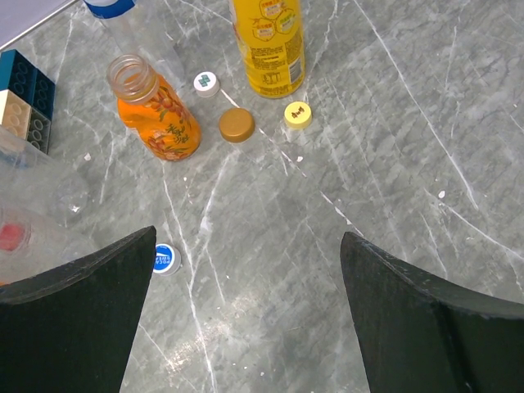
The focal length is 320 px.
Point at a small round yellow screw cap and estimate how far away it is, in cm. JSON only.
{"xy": [297, 114], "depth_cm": 35.1}
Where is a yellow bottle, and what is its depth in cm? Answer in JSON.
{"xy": [268, 24], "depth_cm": 28.4}
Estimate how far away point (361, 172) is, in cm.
32.6
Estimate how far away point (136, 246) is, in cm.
12.5
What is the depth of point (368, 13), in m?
0.398
